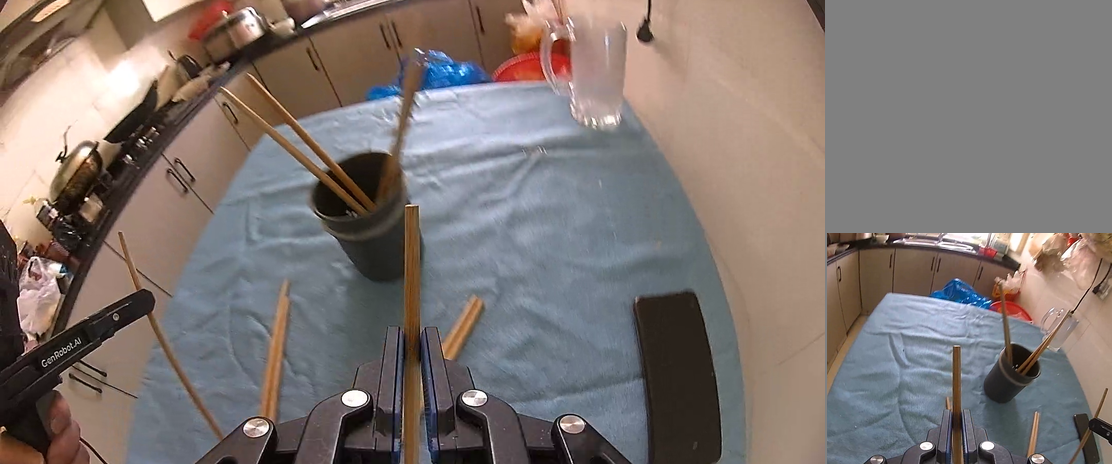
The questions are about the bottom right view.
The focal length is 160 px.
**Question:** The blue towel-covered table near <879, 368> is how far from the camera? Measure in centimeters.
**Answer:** ~28.5 centimeters

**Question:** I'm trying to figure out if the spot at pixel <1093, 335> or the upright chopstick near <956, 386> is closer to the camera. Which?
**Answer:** The upright chopstick near <956, 386>

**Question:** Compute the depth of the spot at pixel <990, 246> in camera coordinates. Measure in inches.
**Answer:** ~59.6 inches

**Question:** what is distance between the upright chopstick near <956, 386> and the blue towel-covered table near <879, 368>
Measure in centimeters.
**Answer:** ~24.5 centimeters

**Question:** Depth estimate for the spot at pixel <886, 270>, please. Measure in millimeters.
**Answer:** ~1182 millimeters

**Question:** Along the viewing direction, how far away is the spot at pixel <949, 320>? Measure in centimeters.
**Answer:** ~47.3 centimeters

